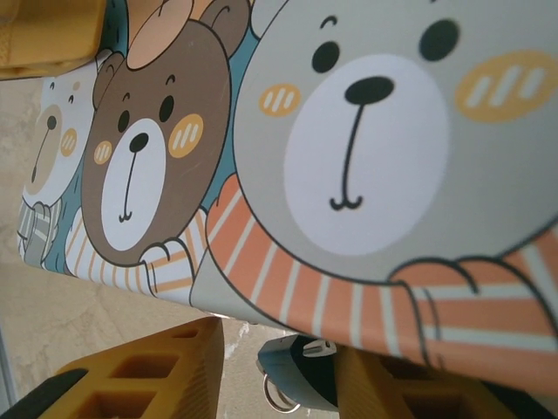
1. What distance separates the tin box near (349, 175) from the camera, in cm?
About 4.0 cm
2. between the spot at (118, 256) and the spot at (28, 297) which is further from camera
The spot at (28, 297)
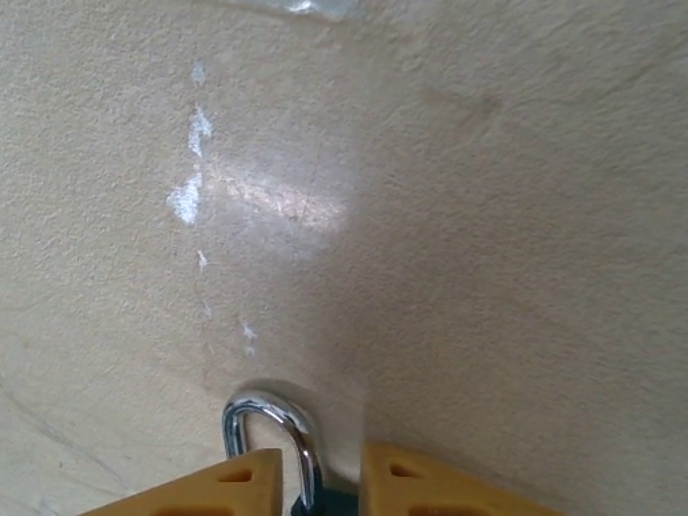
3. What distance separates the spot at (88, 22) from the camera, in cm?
About 7.6 cm
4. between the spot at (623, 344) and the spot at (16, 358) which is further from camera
The spot at (16, 358)
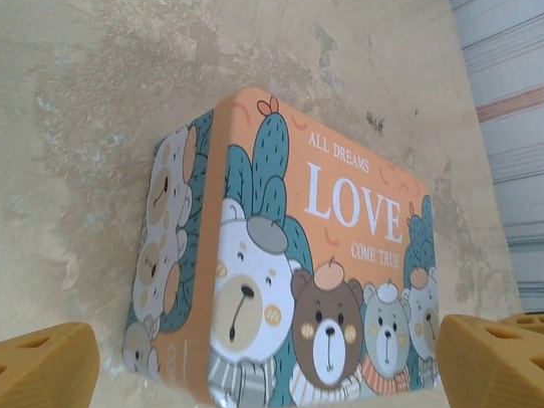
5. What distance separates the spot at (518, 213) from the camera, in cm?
About 64.8 cm
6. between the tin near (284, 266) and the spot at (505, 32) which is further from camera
The spot at (505, 32)
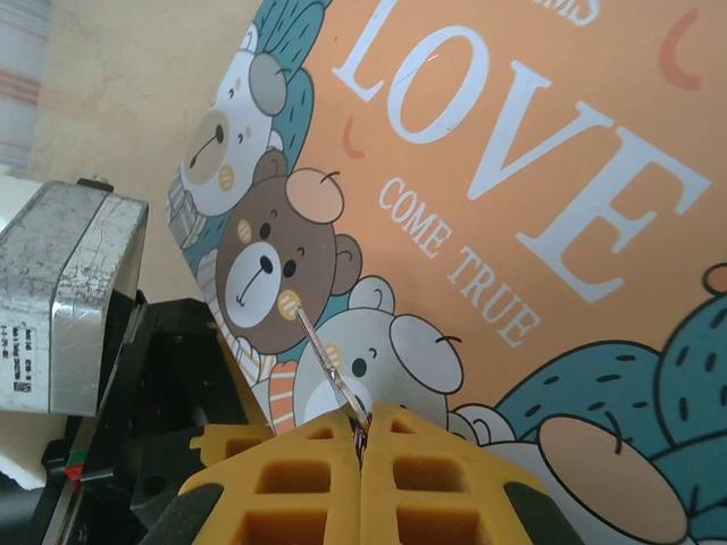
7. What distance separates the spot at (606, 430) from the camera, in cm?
About 7.2 cm
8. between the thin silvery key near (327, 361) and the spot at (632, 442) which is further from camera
The thin silvery key near (327, 361)
